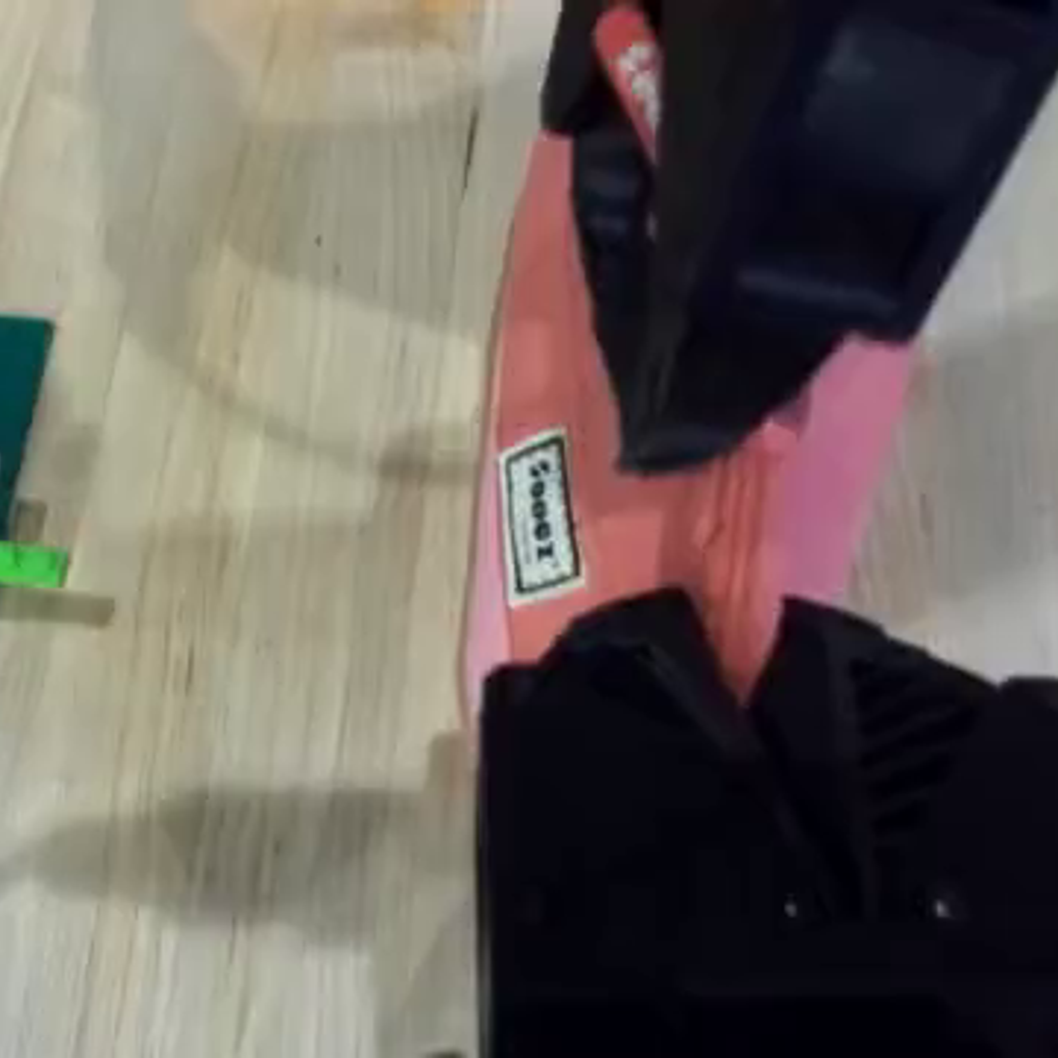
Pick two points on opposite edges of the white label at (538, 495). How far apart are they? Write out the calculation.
Real size ≈ 3.2 cm
Opposite edges: (534, 440), (547, 596)
Apparent size = √((547 − 534)² + (596 − 440)²) = 157 px
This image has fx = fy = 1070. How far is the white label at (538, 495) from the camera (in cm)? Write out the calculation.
Depth = focal length × real size ÷ apparent size = 1070 × 3.2 ÷ 157 = 21.8 cm
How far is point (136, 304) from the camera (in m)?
0.307
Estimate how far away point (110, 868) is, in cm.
26.1
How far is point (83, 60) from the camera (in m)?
0.333
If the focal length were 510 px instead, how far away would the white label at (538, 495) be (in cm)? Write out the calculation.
Depth = focal length × real size ÷ apparent size = 510 × 3.2 ÷ 157 = 10.4 cm
